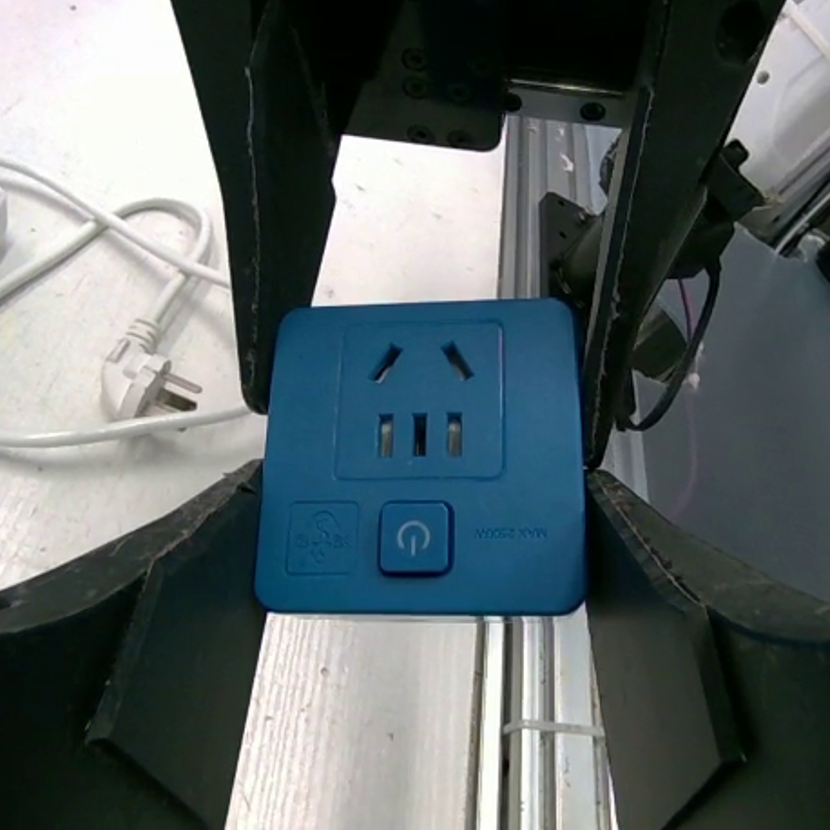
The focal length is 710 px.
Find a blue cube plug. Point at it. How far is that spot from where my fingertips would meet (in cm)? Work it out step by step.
Where the fingertips would meet: pixel (430, 482), depth ≈ 14.9 cm
Blue cube plug: pixel (423, 463), depth ≈ 12.7 cm
Ahead = object depth - fingertip depth = 12.7 - 14.9 = -2.2 cm
Right of the fingertips ≈ 0.0 cm
Down from the fingertips ≈ -0.6 cm
Straight-line distance = √(ahead² + right² + down²) = √((-2.2)² + 0.0² + (-0.6)²) = 2.3 cm
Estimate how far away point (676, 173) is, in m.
0.118
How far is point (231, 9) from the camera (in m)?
0.117
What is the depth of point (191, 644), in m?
0.099
